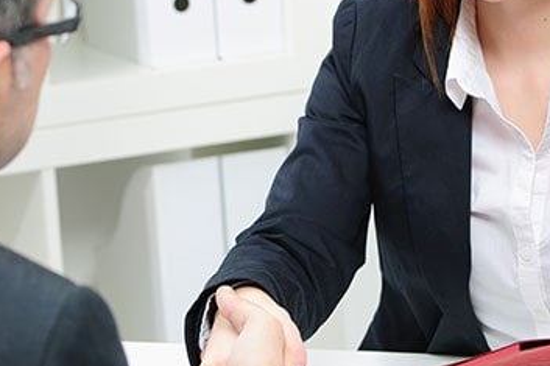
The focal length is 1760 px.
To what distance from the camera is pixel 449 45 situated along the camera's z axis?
2147 millimetres

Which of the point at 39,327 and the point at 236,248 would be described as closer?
the point at 39,327

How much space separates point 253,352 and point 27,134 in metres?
0.51

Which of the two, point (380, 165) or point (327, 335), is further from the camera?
point (327, 335)

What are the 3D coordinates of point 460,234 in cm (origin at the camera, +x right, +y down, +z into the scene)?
(22, 6, 212)

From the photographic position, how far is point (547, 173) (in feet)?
6.83

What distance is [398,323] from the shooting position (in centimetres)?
230

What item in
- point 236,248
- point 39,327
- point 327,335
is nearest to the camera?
point 39,327

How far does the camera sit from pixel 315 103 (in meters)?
2.23

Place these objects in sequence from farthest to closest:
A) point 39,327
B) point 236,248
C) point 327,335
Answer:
1. point 327,335
2. point 236,248
3. point 39,327

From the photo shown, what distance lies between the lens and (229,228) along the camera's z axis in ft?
10.0

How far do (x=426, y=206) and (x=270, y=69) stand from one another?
35.7 inches

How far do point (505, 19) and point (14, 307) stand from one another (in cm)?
113

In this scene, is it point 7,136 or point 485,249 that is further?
point 485,249

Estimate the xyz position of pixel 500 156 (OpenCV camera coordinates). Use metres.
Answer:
(0.27, -0.03, 2.11)

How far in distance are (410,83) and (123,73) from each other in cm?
88

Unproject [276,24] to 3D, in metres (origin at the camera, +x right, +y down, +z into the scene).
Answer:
(0.00, -0.27, 3.00)

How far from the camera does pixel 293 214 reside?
2106 mm

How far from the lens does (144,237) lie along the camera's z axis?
3.09m

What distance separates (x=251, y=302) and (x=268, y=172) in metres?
1.17

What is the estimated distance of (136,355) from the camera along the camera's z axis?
6.64ft

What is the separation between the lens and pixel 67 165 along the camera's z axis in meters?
3.08

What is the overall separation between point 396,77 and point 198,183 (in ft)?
2.99
